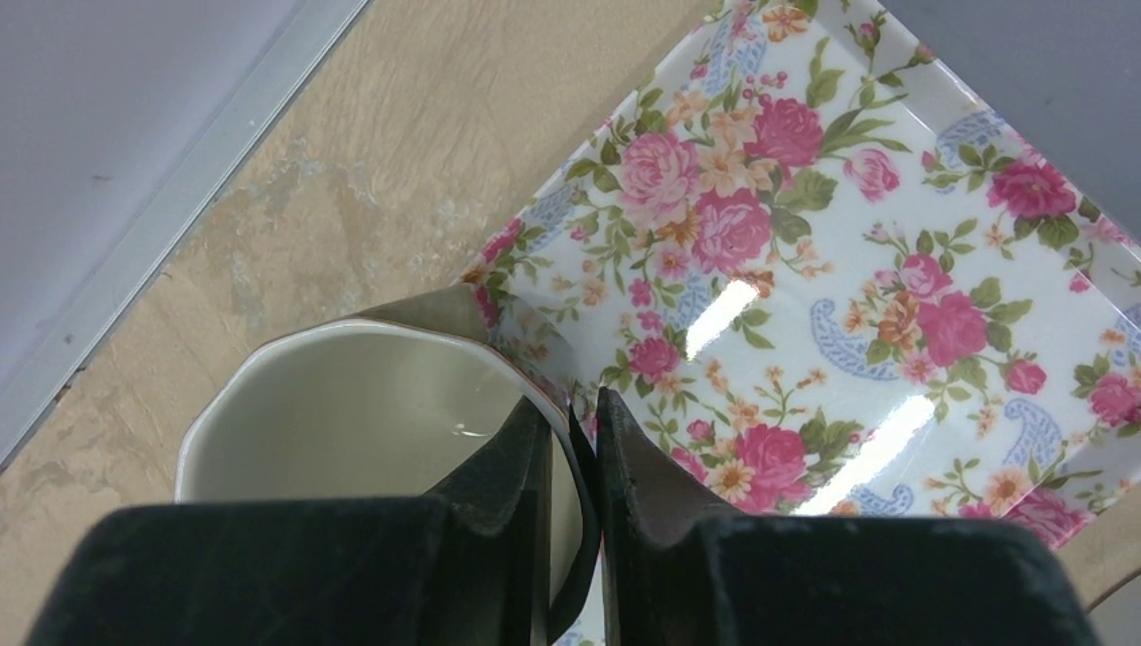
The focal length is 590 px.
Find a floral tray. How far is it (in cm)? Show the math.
Location: (834, 269)
Edge pixels: (617, 109), (1072, 535)
Size in the image = √((1072 - 617)² + (535 - 109)²) = 623 px
Real size ≈ 21.3 cm
Depth = focal length · real size / size in the image = 590 · 21.3 / 623 = 20.2 cm
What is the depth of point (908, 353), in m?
0.211
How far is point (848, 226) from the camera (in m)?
0.210
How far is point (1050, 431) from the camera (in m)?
0.207
